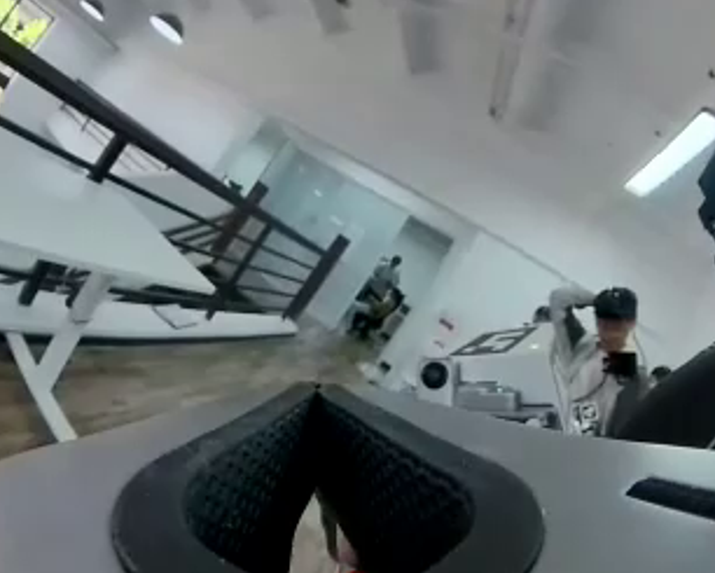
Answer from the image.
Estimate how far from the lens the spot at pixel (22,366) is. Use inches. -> Approx. 42.7 inches
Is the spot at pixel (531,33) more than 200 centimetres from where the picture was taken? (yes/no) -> Yes
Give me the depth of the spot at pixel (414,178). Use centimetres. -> Approx. 430.5 centimetres
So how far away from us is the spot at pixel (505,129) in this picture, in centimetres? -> Approx. 414.3 centimetres
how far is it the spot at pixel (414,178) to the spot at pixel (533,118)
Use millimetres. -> Approx. 1727 millimetres
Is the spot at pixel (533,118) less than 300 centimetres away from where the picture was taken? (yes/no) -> No
